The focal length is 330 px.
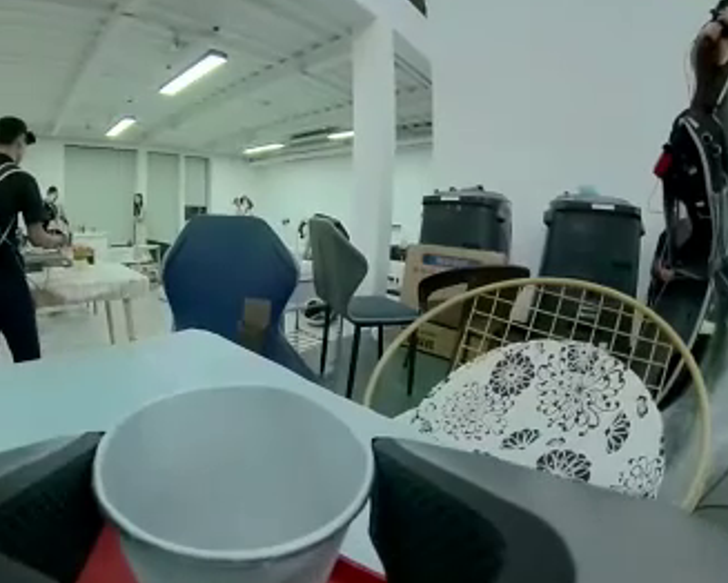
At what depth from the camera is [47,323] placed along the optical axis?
2.42 metres

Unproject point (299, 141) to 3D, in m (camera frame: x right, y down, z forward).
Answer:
(-0.923, -2.412, 5.083)

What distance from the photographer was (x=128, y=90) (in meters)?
3.15

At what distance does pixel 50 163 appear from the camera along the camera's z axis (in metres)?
3.70

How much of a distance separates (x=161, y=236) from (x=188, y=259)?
4.76m

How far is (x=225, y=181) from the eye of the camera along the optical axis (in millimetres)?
4870

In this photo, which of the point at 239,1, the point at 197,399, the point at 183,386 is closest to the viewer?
the point at 197,399

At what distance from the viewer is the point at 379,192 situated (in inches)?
92.86

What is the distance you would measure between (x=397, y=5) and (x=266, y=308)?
2788 millimetres

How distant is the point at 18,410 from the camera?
178 millimetres

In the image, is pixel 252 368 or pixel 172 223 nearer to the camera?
pixel 252 368

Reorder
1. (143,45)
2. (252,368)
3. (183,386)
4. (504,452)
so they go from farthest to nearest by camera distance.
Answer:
(143,45) > (504,452) > (252,368) > (183,386)

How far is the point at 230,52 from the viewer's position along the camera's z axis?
2823mm

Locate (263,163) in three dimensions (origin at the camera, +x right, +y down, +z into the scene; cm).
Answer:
(-164.2, -225.4, 546.9)

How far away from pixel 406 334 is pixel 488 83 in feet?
9.13

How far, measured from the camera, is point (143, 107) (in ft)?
12.31

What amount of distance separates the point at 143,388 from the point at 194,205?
537.2 centimetres

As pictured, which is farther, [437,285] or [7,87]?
[7,87]

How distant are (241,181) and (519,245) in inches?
163.71

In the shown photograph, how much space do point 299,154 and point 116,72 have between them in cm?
316.2

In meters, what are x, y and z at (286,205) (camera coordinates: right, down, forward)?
(-1.271, -1.472, 5.556)

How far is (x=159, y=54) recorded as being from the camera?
253.2cm
